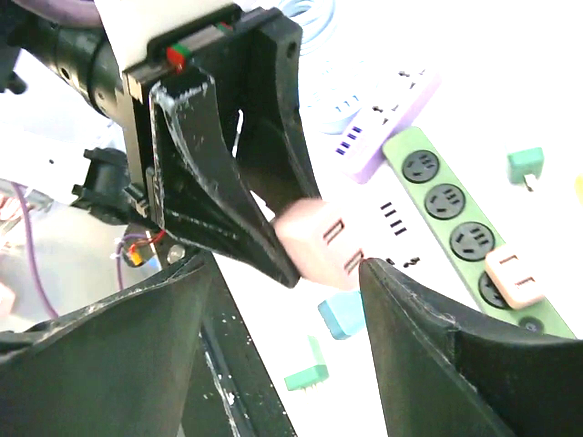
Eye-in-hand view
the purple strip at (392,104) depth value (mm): 395
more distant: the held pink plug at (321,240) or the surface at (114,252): surface at (114,252)
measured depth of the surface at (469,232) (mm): 316
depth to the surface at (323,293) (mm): 395
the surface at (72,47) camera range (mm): 164
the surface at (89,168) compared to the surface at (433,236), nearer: surface at (433,236)
